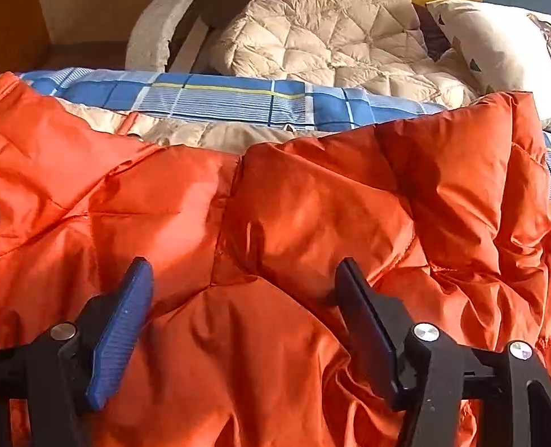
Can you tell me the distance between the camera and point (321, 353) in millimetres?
113

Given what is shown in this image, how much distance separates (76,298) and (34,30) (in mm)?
1652

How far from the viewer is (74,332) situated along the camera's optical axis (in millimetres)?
72

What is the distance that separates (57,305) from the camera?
0.116 meters

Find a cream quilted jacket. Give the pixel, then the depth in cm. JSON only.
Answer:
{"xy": [334, 38], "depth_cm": 63.2}

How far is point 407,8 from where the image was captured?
2.088ft

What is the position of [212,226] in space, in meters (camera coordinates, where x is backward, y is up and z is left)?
(-0.148, -0.002, 0.027)

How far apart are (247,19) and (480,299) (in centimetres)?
62.7

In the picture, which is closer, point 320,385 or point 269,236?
point 320,385

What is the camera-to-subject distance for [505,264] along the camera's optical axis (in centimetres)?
13.7

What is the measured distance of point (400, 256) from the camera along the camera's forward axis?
13.8 centimetres

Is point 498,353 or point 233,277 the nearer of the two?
point 498,353

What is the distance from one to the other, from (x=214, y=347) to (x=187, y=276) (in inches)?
1.36

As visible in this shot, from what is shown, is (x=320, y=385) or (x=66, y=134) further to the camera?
(x=66, y=134)

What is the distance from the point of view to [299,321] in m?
0.120

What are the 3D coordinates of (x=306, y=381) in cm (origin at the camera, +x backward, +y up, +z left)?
(-10.5, -5.2, -1.1)

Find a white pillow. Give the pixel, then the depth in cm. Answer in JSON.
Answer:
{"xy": [520, 54], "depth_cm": 48.6}

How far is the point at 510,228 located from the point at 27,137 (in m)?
0.225

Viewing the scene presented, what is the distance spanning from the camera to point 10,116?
0.392 ft
